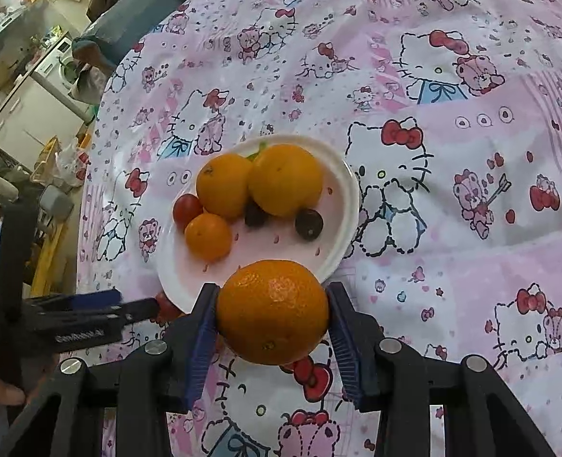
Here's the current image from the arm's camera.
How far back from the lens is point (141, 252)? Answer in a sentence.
Its depth is about 0.314 meters.
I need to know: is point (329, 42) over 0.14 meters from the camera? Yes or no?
yes
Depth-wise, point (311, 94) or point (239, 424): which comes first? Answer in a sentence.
That would be point (239, 424).
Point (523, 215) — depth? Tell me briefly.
Approximately 0.169 meters.
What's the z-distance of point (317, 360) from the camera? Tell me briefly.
Looks like 0.201 meters.
